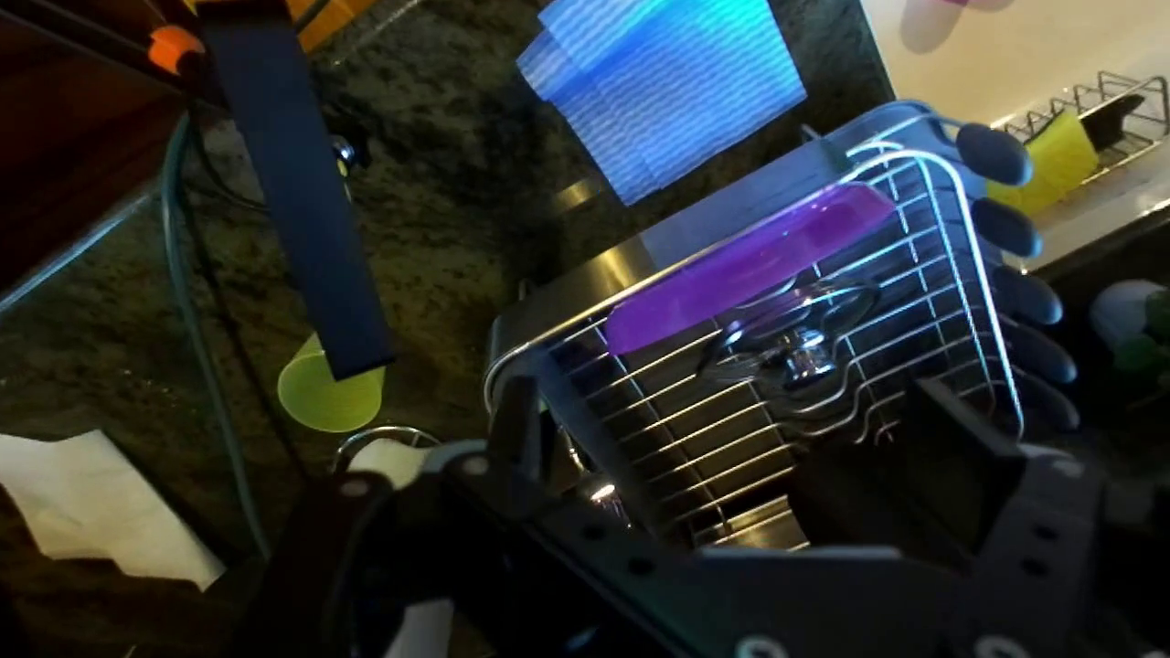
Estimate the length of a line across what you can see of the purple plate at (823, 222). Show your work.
Real size ≈ 16.4 cm
Edges: (608, 343), (878, 193)
Apparent size = √((878 - 608)² + (343 - 193)²) = 309 px
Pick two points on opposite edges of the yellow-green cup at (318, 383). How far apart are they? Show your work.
Real size ≈ 7.7 cm
Edges: (284, 366), (377, 413)
Apparent size = √((377 - 284)² + (413 - 366)²) = 104 px
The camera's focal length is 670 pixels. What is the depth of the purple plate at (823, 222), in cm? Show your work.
Distance = focal length · real size / apparent size = 670 · 16.4 / 309 = 35.6 cm
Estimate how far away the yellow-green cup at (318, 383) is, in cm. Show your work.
Distance = focal length · real size / apparent size = 670 · 7.7 / 104 = 49.6 cm
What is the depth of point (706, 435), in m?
0.616
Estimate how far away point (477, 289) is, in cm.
57.0
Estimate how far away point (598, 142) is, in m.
0.507
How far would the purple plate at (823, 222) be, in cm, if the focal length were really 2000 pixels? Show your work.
Distance = focal length · real size / apparent size = 2000 · 16.4 / 309 = 106.1 cm
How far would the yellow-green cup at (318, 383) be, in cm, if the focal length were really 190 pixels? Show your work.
Distance = focal length · real size / apparent size = 190 · 7.7 / 104 = 14.1 cm
